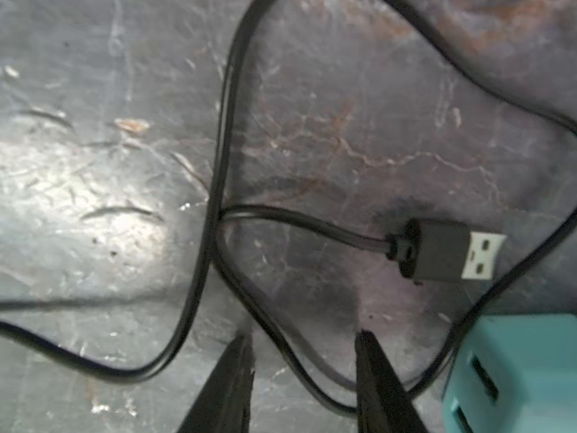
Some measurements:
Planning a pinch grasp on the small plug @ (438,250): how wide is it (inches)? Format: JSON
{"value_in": 0.6}
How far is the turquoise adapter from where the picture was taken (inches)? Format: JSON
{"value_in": 3.2}
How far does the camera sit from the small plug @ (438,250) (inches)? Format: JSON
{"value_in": 3.5}
